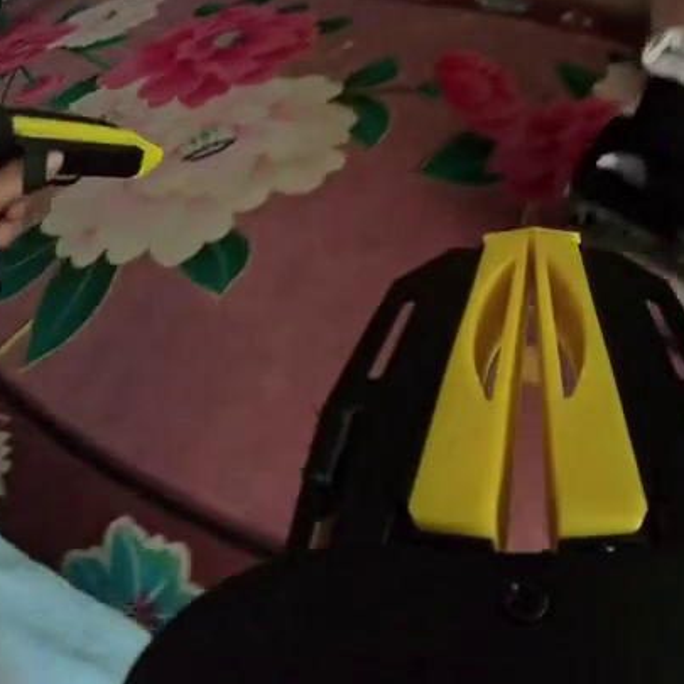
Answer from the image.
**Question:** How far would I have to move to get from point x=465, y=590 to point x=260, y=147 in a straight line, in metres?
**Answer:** ~1.051m

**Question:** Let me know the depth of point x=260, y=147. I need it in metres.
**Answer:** ~0.988m

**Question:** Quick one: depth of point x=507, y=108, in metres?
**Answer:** ~1.000m

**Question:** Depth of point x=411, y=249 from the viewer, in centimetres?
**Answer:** ~78.3cm

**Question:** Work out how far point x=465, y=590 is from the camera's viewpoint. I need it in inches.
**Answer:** ~2.1in

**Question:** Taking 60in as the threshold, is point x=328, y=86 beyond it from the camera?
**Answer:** No

